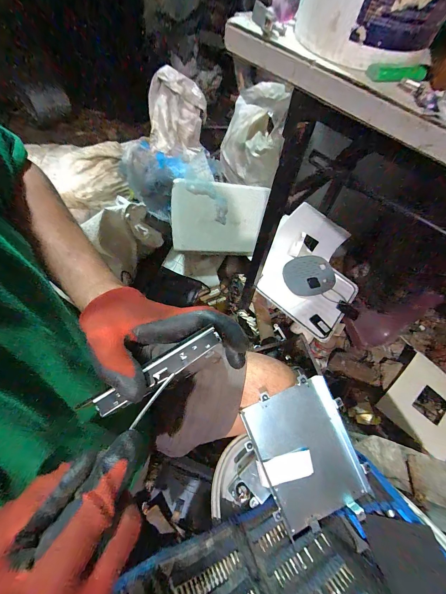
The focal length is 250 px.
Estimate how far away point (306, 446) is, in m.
0.372
